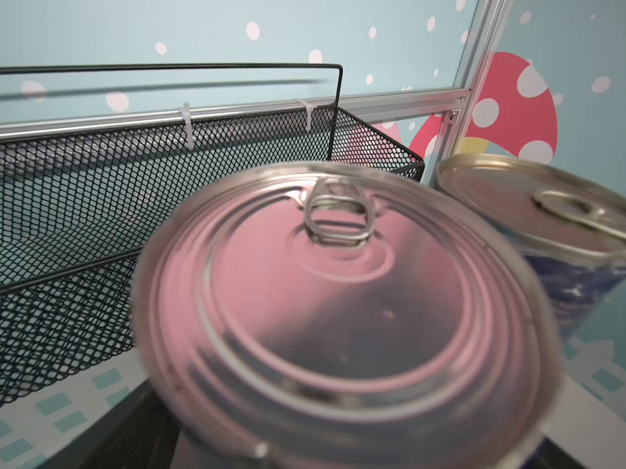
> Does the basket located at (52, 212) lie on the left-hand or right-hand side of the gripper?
Left.
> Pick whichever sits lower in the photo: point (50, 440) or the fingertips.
Point (50, 440).
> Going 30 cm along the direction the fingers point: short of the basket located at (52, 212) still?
No.
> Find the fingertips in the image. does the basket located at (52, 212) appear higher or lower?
Higher.
